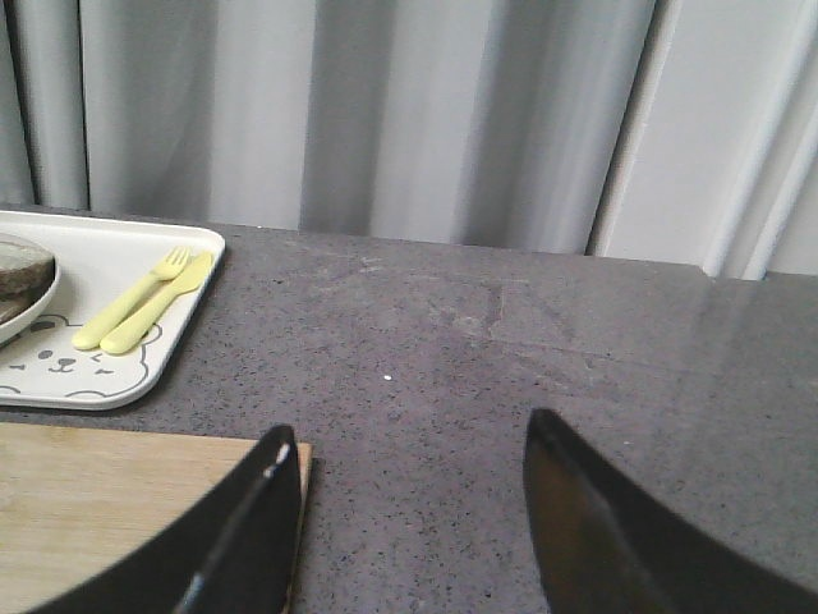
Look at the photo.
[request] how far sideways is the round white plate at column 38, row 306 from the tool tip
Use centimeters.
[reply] left by 27.0 cm
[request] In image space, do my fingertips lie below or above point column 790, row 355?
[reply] below
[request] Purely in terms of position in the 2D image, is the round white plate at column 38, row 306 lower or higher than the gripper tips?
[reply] higher
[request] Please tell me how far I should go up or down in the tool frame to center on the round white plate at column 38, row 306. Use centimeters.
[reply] down by 10.0 cm
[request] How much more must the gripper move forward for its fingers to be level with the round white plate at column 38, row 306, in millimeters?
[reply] around 326 mm
